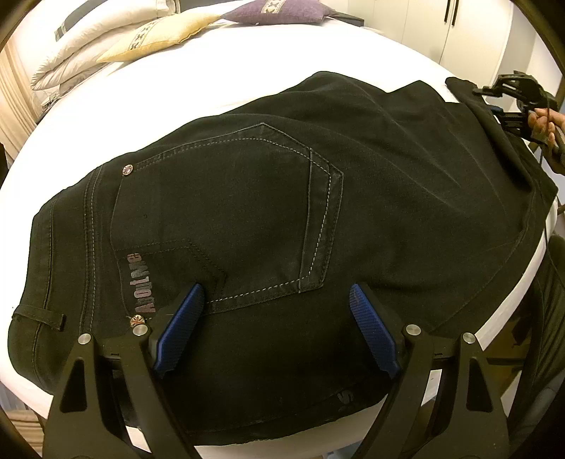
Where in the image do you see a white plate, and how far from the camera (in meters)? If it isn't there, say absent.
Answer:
absent
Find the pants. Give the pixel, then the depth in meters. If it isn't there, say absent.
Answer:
(268, 218), 0.123 m
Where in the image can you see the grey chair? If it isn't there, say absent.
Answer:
absent
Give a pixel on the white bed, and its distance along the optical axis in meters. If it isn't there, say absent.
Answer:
(219, 73), 0.280 m
